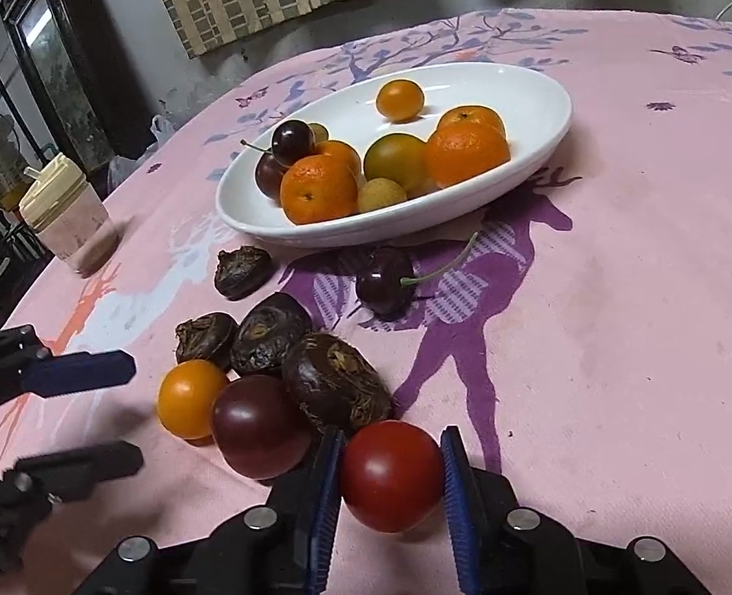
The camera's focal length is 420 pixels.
### which is nearer, the point at (599, 163) or the point at (277, 374)
the point at (277, 374)

### Measure how far the point at (536, 94) and the point at (730, 273) are from each other. Roughly is fine.
about 0.19 m

### So how far away from us is the point at (459, 96) in this picture? Roughly is fine.
about 0.33 m

### What's the distance between the point at (43, 369) and the point at (599, 163)? Roughly is fine.
about 0.32 m

